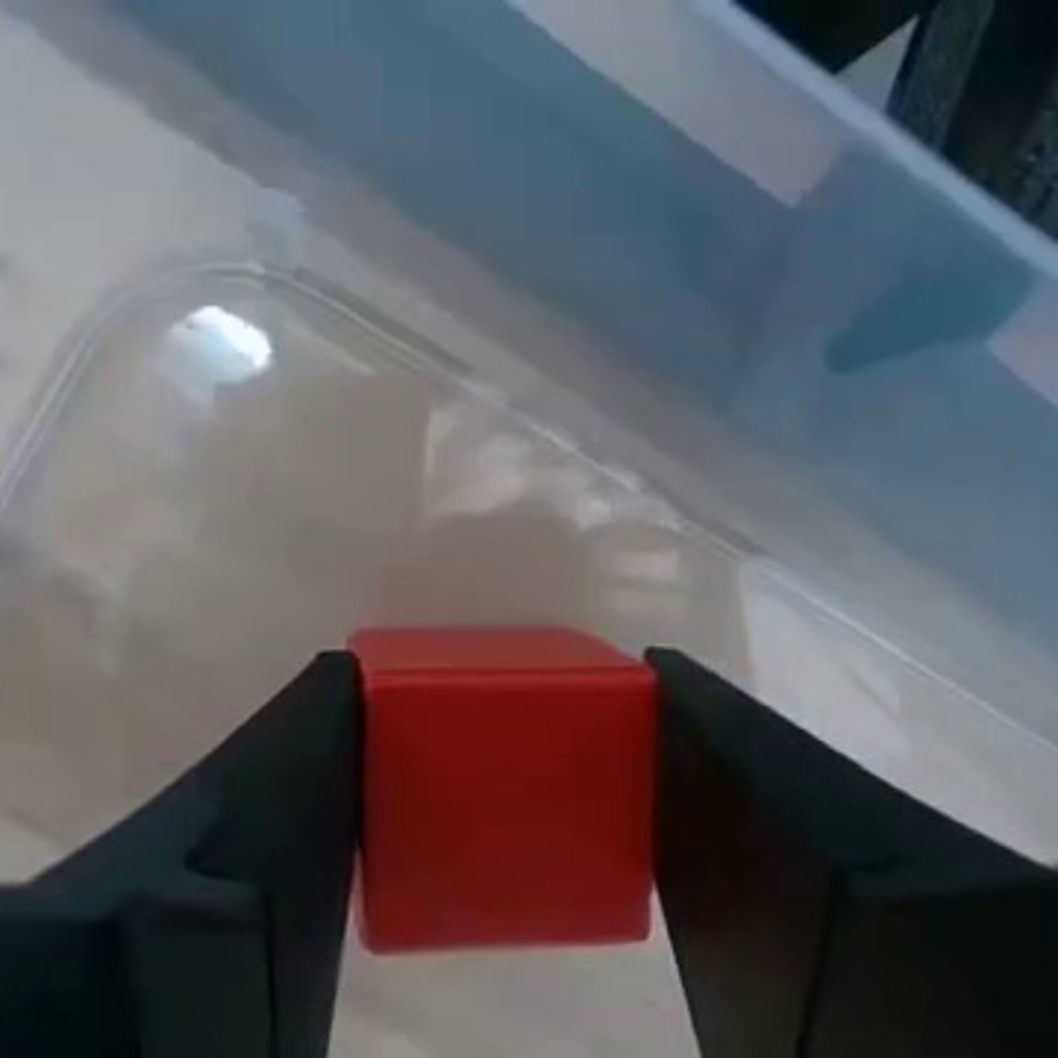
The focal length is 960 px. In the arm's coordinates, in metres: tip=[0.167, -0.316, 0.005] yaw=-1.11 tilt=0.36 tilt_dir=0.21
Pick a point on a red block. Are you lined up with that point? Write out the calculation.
Red block: pixel (509, 715)
Spot straight below the gripper: (488, 696)
Offset right in the picture ≈ 0.000 m
Offset up in the picture ≈ 0.001 m
Picture right, in the arm's axes = (cos(yaw), sin(yaw)) = (cos(-1.11), sin(-1.11)) = (0.445, -0.896)
Picture up, in the arm's axes = (-sin(yaw), cos(yaw)) = (0.896, 0.445)
Move = offset right × picture right + offset up × picture up = 0.000 × (0.445, -0.896) + 0.001 × (0.896, 0.445) = (0.001, 0.000) m
Goal = tip + move = (0.167, -0.316) + (0.001, 0.000) = (0.168, -0.316) m
Length of the move = √(0.001² + 0.000²) = 0.001 m
Lined up (within 0.02 m)? 0.001 < 0.02, so yes
